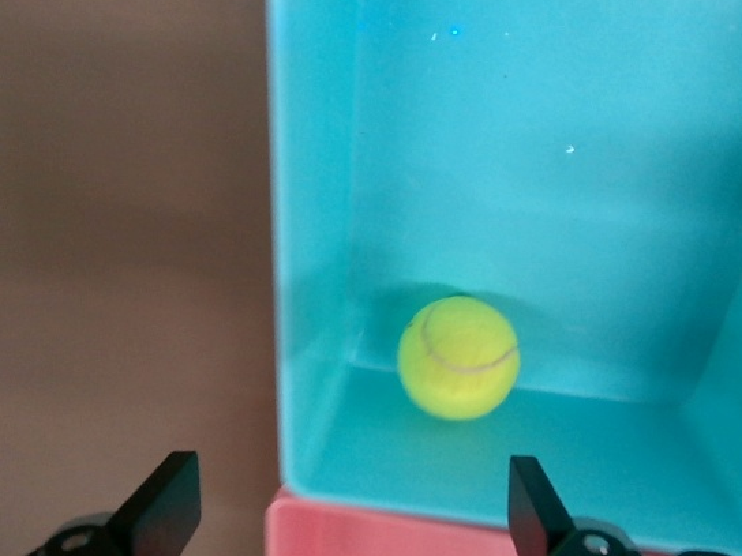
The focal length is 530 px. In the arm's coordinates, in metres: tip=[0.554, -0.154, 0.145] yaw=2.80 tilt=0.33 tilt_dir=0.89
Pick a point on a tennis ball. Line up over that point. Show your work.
Tennis ball: pixel (458, 359)
Spot straight below the gripper: (400, 275)
Error right in the image ≈ 0.034 m
Error up in the image ≈ -0.038 m
Image right, in the arm's axes = (cos(yaw), sin(yaw)) = (cos(2.80), sin(2.80)) = (-0.942, 0.335)
Image up, in the arm's axes = (-sin(yaw), cos(yaw)) = (-0.335, -0.942)
Move = error right * image right + error up * image up = 0.034 * (-0.942, 0.335) + (-0.038) * (-0.335, -0.942) = (-0.019, 0.047) m
New position = tip + move = (0.554, -0.154) + (-0.019, 0.047) = (0.535, -0.107) m
Length of the move = sqrt((-0.019)^2 + 0.047^2) = 0.051 m
Already lined up (within 0.02 m)? 0.051 >= 0.02, so no
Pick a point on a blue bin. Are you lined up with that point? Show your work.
Blue bin: pixel (573, 138)
Spot straight below the gripper: (400, 275)
Error right in the image ≈ 0.084 m
Error up in the image ≈ 0.077 m
Image right, in the arm's axes = (cos(yaw), sin(yaw)) = (cos(2.80), sin(2.80)) = (-0.942, 0.335)
Image up, in the arm's axes = (-sin(yaw), cos(yaw)) = (-0.335, -0.942)
Move = error right * image right + error up * image up = 0.084 * (-0.942, 0.335) + 0.077 * (-0.335, -0.942) = (-0.105, -0.044) m
New position = tip + move = (0.554, -0.154) + (-0.105, -0.044) = (0.449, -0.198) m
Length of the move = sqrt((-0.105)^2 + (-0.044)^2) = 0.114 m
Lined up (within 0.02 m)? 0.114 >= 0.02, so no
